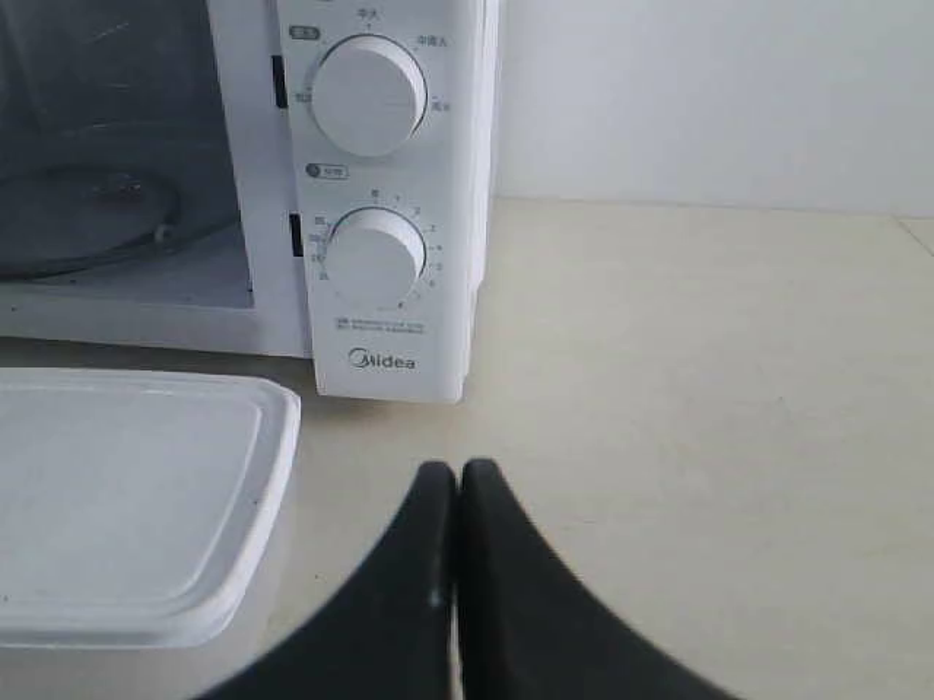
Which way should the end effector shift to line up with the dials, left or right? Left
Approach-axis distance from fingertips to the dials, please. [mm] Around 214 millimeters
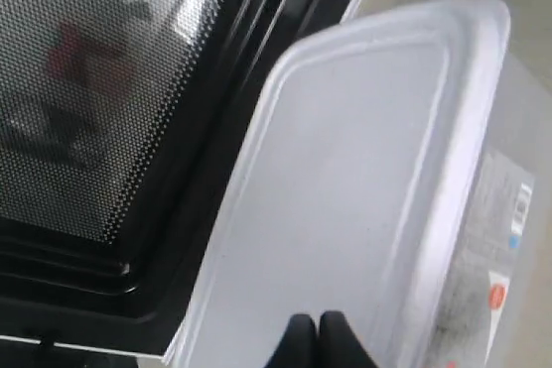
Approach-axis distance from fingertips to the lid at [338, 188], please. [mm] Around 70 millimeters
